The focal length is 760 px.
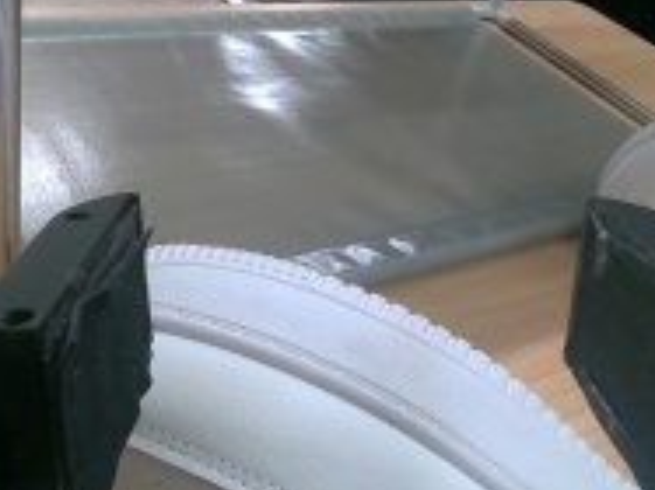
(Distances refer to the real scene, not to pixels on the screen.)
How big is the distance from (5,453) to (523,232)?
35.7 centimetres

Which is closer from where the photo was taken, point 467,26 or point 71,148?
point 71,148

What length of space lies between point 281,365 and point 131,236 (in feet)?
0.242

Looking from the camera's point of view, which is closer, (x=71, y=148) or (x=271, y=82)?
(x=71, y=148)

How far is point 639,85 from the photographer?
62.2 cm

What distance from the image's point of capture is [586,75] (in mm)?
606

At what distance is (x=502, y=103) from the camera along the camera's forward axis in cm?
53.1

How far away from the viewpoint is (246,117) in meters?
0.431

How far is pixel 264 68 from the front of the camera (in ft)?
1.586

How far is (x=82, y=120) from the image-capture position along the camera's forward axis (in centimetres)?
39.0

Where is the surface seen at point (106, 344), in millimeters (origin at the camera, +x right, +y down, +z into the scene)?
(-26, 12, 89)

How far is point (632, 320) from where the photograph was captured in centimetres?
9.5

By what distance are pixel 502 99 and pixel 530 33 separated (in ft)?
0.479

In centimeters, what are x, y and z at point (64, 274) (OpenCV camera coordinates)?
(-2.9, 0.3, 8.3)

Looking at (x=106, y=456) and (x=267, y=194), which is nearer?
(x=106, y=456)

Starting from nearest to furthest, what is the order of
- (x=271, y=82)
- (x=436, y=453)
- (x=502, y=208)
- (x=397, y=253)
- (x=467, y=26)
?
(x=436, y=453) < (x=397, y=253) < (x=502, y=208) < (x=271, y=82) < (x=467, y=26)

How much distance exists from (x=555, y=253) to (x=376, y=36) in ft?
0.796

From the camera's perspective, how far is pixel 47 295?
3.07 inches

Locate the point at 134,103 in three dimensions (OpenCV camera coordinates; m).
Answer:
(-0.105, -0.077, 0.416)

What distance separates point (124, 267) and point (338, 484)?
8.8 cm

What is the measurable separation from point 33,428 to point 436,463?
4.24 inches

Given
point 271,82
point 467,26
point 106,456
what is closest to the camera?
point 106,456

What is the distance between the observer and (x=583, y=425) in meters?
0.311
